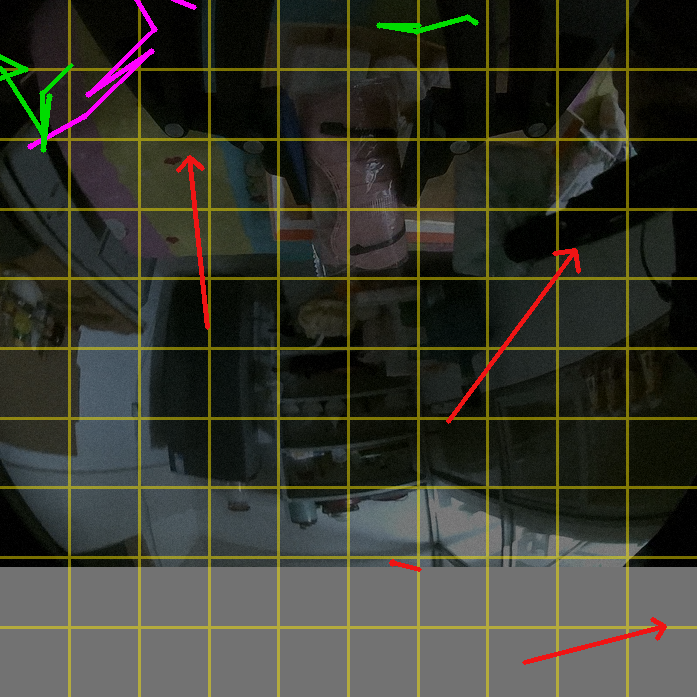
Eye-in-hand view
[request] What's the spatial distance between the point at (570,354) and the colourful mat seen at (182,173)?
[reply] 36.7 inches
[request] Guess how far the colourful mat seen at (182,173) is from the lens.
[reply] 9.0 inches
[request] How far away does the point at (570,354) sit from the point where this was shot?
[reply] 22.0 inches
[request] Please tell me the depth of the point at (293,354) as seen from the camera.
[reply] 71.4 inches
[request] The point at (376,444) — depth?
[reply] 60.5 inches
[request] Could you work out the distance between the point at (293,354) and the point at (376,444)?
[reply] 34.1 inches
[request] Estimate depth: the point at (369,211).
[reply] 4.6 inches
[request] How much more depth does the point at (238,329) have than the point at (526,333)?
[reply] 34.6 inches
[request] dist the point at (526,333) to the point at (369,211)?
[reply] 35.6 inches
